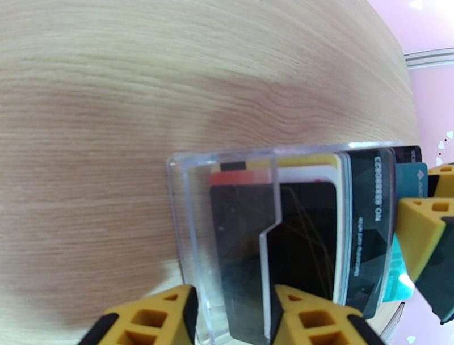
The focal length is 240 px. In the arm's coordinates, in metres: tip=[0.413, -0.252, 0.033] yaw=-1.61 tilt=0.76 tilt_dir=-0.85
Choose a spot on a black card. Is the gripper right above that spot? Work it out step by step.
Black card: pixel (372, 165)
Going straight down, the gripper lands at: (216, 283)
Error right in the image ≈ 0.041 m
Error up in the image ≈ 0.053 m
Image right, in the arm's axes = (cos(yaw), sin(yaw)) = (cos(-1.61), sin(-1.61)) = (-0.039, -0.999)
Image up, in the arm's axes = (-sin(yaw), cos(yaw)) = (0.999, -0.039)
Move = error right × image right + error up × image up = 0.041 × (-0.039, -0.999) + 0.053 × (0.999, -0.039) = (0.051, -0.043) m
New position = tip + move = (0.413, -0.252) + (0.051, -0.043) = (0.464, -0.295) m
Length of the move = √(0.051² + (-0.043)²) = 0.067 m
Lined up (within 0.02 m)? 0.067 ≥ 0.02, so no
